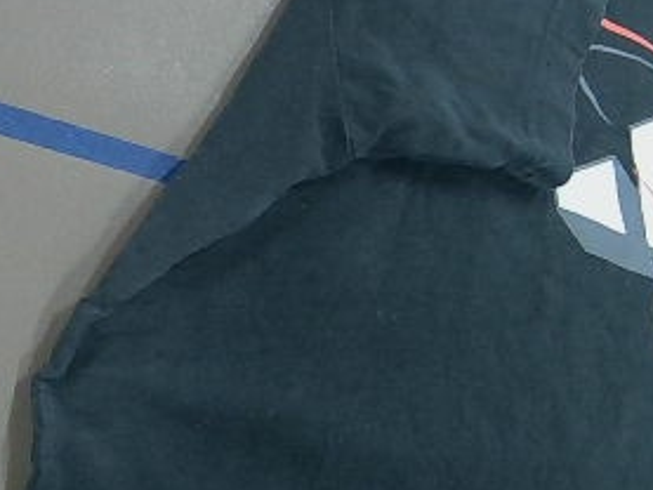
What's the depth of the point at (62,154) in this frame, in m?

Maybe 0.34 metres.

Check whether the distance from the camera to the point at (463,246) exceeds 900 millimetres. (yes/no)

No

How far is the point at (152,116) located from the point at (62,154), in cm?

Estimated: 4 centimetres.

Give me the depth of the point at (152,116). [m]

I'd say 0.36 metres.

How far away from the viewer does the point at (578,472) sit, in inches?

It's about 17 inches away.

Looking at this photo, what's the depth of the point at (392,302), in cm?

40 centimetres from the camera.

